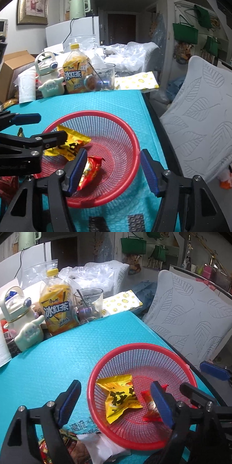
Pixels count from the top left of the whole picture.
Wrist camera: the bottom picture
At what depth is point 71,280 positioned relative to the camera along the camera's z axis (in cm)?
29.5

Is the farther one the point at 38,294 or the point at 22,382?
the point at 38,294

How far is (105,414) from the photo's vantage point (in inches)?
5.34

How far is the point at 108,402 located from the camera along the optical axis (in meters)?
0.149

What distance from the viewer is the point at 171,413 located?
0.204ft

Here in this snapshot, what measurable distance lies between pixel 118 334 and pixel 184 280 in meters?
0.474

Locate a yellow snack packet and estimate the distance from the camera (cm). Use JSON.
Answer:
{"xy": [120, 398], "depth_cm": 14.4}

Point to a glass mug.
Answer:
(89, 303)

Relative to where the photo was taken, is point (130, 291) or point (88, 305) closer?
point (88, 305)

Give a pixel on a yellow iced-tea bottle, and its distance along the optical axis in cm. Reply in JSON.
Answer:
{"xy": [58, 310], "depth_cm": 24.5}

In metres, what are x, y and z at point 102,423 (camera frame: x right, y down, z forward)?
(-0.016, 0.091, 0.111)

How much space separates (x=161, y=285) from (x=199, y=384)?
0.486 metres

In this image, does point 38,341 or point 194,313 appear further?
point 194,313

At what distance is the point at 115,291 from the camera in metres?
0.483

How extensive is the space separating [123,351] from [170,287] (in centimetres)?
47.1

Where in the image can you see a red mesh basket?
(120, 440)

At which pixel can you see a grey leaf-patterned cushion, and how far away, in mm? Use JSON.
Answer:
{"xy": [191, 321], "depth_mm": 408}

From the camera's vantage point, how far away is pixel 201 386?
195mm

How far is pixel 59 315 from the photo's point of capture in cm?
25.6

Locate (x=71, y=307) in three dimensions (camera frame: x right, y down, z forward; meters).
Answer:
(-0.115, -0.108, 0.259)

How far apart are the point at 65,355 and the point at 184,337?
1.609 feet

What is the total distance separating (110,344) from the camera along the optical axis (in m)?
0.265
